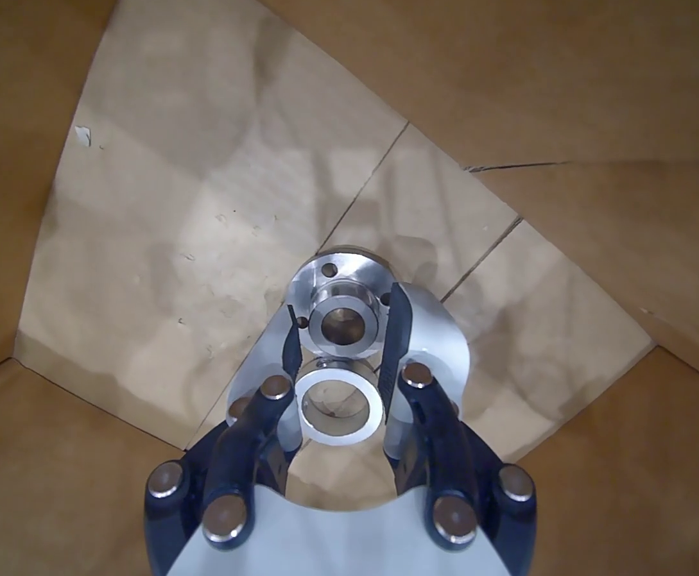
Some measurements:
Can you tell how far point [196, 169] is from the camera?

0.145m or so.

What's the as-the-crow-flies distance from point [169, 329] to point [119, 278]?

Somewhere around 0.036m.

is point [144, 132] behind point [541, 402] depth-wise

No

